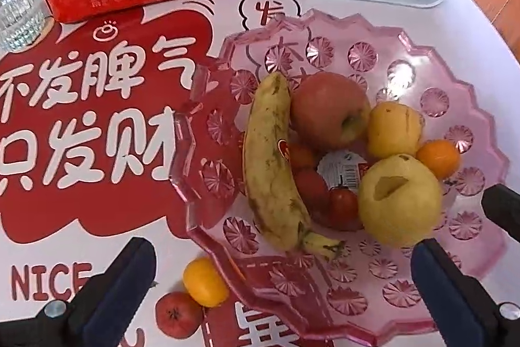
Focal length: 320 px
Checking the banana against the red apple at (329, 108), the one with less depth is the banana.
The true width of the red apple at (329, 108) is 6 centimetres.
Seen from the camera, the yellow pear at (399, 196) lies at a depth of 22 centimetres.
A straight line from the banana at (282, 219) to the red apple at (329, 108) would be 10 centimetres long.
